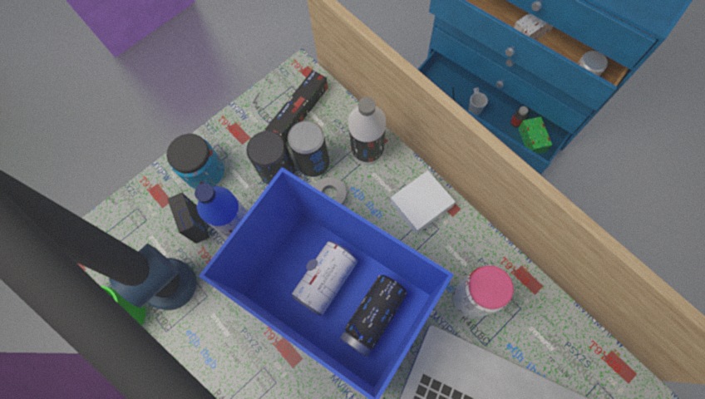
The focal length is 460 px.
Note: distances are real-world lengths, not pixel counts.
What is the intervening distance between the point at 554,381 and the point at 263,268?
0.553 meters

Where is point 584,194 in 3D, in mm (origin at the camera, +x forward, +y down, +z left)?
(1748, -18, -889)

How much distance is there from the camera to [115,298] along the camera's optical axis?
30.08 inches

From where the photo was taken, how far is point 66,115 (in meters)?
1.955

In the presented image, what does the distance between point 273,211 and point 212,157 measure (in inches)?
7.96

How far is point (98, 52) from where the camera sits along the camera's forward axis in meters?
2.056

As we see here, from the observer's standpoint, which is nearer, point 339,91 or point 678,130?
point 339,91

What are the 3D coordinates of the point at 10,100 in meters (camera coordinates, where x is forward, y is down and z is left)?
(1.990, -0.430, 1.495)

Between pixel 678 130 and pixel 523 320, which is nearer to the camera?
pixel 523 320

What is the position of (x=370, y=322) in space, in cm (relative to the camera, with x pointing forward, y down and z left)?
(76.9, 20.8, -3.0)

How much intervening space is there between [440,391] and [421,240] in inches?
10.55

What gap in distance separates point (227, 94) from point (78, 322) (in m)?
1.656

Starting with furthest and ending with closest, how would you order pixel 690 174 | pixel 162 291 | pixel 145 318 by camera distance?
pixel 690 174 > pixel 145 318 > pixel 162 291

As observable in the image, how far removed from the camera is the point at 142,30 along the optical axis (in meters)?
2.035

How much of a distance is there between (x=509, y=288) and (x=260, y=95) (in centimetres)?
64.6

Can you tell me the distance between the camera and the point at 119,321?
443 mm

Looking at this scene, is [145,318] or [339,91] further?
[339,91]

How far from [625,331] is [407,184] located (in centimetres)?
49.1

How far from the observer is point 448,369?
78.9 centimetres

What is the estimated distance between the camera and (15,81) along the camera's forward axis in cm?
202.3

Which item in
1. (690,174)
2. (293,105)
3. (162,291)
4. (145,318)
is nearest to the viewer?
(162,291)

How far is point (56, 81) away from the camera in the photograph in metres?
2.014

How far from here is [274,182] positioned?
2.275 feet
